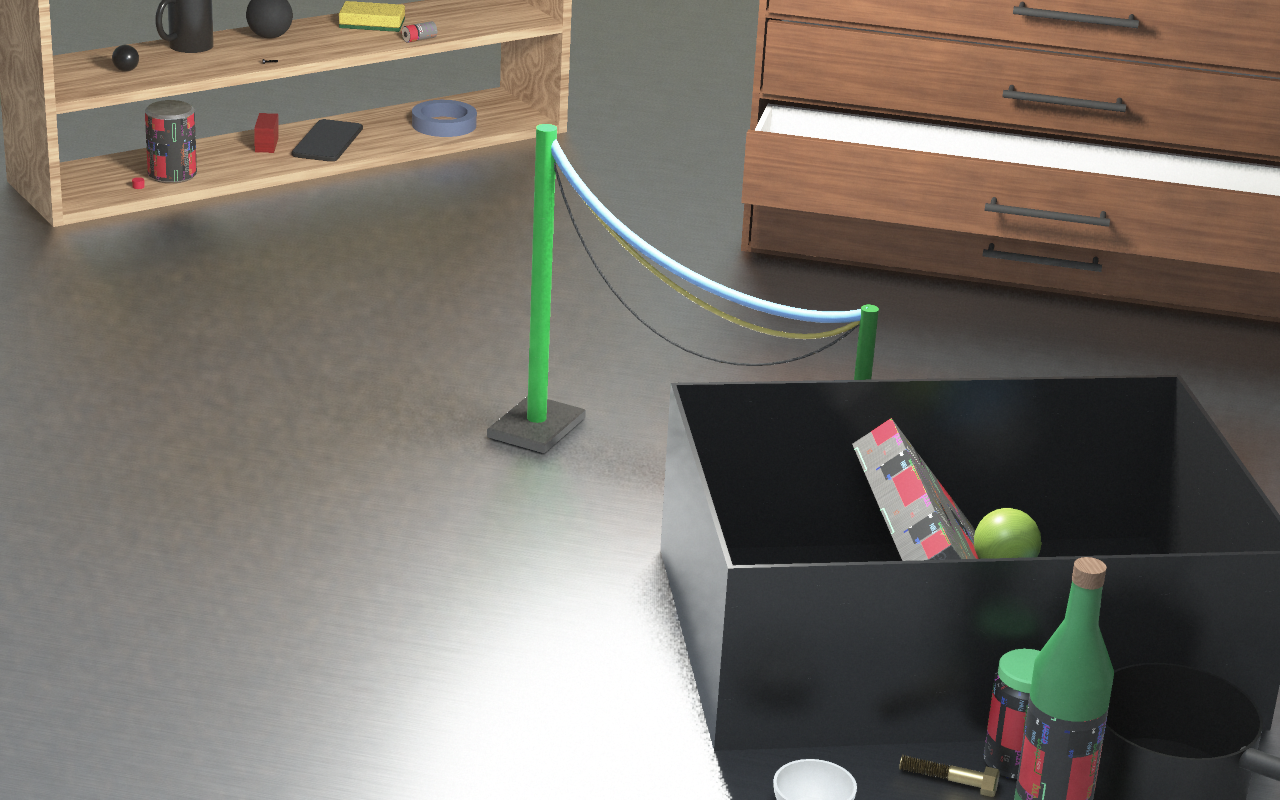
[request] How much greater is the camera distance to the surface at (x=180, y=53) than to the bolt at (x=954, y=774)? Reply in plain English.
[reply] By about 1.26 meters.
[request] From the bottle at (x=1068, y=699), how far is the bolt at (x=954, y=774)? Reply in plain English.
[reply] Around 0.20 meters, point to point.
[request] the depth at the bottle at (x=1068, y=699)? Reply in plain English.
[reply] Around 2.32 meters.
